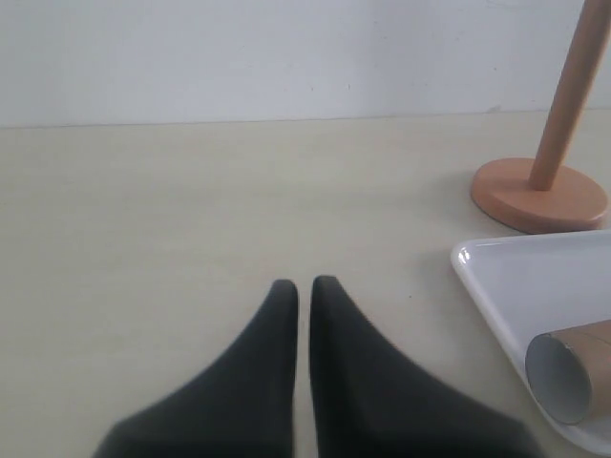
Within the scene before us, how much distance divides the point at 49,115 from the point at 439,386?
0.71 meters

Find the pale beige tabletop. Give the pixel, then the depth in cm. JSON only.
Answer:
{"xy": [191, 211], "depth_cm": 48.6}

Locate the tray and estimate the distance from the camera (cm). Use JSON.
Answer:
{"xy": [497, 278], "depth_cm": 39.5}

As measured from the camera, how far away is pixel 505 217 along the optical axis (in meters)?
0.47

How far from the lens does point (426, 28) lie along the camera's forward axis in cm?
63.1

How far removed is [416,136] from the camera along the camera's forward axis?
0.64 meters

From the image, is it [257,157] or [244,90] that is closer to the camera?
[257,157]

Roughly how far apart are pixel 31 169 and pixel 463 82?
58.1 cm

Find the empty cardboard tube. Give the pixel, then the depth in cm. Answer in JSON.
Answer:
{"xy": [574, 368], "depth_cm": 25.7}

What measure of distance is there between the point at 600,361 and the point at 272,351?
0.24m

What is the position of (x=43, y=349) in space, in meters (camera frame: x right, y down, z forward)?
(-0.184, 0.101, 0.337)

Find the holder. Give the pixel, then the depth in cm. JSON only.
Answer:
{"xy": [538, 191], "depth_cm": 48.5}

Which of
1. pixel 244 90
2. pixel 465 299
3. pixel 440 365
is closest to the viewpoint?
pixel 440 365

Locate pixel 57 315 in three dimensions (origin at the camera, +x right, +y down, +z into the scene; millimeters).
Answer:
(-189, 83, 364)

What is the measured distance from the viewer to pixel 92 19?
0.59 meters

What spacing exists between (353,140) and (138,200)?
288mm

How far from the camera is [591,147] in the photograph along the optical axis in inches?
24.18

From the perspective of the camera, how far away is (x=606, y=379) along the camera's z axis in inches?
9.56

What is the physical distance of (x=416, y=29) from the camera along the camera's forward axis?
631 mm

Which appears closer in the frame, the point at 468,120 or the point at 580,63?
the point at 580,63

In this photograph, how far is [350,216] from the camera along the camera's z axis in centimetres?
47.9
